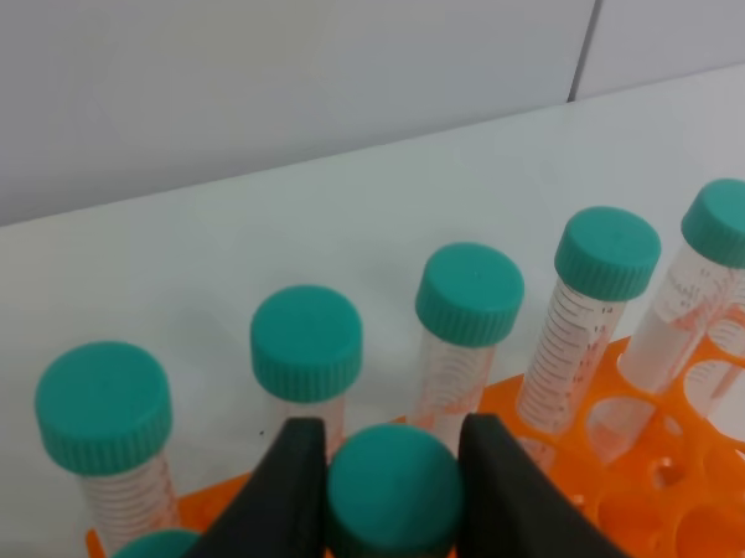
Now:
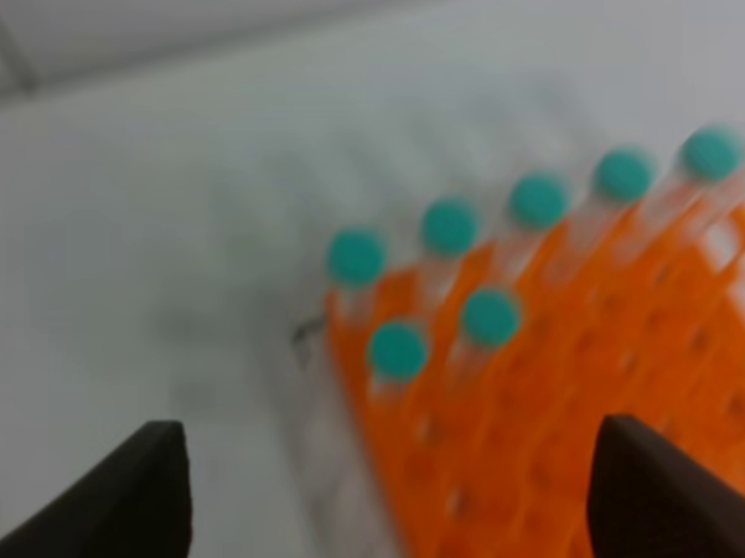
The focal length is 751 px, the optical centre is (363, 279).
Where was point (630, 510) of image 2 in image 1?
on the gripper
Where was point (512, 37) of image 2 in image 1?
[414, 147]
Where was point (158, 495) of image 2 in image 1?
on the gripper
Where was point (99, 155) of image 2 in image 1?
out of view
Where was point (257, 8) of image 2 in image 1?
[93, 87]
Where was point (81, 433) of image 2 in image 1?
out of view
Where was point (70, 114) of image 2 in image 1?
out of view
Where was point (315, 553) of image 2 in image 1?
out of view
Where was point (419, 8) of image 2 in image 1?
[302, 110]
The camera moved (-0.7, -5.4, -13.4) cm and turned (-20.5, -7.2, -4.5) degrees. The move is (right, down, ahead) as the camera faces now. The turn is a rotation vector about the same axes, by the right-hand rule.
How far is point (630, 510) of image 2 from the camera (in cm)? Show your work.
In image 1: it moves with the camera, so can't triangulate
Estimated depth ≈ 9.9 cm
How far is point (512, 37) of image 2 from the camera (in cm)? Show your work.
In image 1: (414, 147)
Lens distortion: small
Corrected for the turn = (414, 147) rotated by (20.5, 7.2, 4.5) degrees = (549, -159)
Shift in y = -159 − 37 = -196 px
Pixels from centre = -159 − 279 = -438 px
Depth = (focal length × move down − pixels from centre × move ahead) ÷ shift = (751 × (-5.4) − (-438) × (-13.4)) ÷ (-196) = (-4055.4 − 5869.2) ÷ (-196) = -9924.6 ÷ (-196) = 50.6 cm
